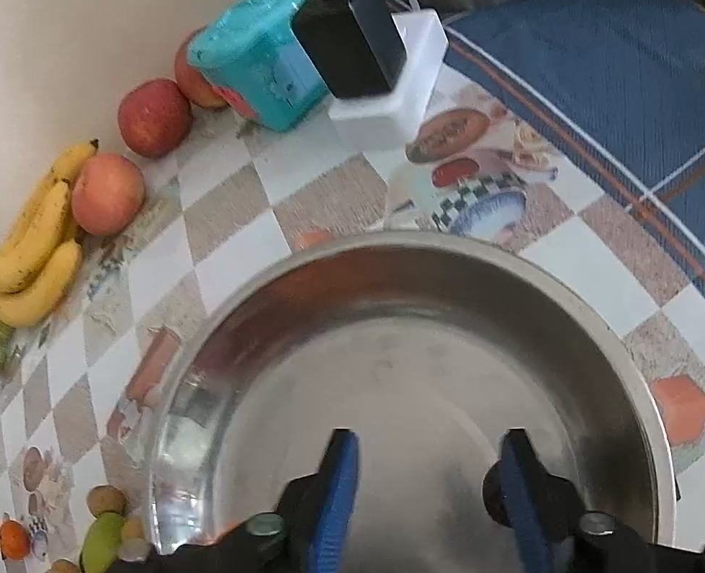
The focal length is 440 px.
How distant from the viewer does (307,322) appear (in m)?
0.22

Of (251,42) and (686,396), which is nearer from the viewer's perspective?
(686,396)

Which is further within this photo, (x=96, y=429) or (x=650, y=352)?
(x=96, y=429)

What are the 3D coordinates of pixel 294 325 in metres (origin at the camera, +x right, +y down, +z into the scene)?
(-0.029, 0.019, 0.220)

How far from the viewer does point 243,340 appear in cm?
21.9

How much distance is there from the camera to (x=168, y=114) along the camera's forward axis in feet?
1.18

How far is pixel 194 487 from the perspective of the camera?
0.20m

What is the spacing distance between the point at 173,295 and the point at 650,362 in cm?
28.3

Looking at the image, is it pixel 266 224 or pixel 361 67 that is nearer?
pixel 361 67

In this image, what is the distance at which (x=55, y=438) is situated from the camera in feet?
0.99

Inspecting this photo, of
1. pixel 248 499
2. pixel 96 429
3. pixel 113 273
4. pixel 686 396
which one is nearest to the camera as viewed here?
pixel 686 396

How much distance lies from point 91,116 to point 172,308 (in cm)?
29.0

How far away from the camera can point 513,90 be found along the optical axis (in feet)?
0.80

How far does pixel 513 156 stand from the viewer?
221 mm

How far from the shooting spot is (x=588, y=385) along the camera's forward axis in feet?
0.46

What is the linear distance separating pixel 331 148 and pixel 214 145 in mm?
127

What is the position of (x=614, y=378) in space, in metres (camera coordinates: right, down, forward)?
(0.088, 0.030, 0.128)

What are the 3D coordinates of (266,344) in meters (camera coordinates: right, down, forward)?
(-0.044, 0.029, 0.222)

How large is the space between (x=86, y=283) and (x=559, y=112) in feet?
1.32

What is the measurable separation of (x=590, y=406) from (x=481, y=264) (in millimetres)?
69

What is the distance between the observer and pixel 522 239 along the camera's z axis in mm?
198

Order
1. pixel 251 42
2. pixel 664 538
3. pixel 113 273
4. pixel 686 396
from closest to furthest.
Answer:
pixel 664 538 → pixel 686 396 → pixel 251 42 → pixel 113 273

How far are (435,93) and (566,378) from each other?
203mm
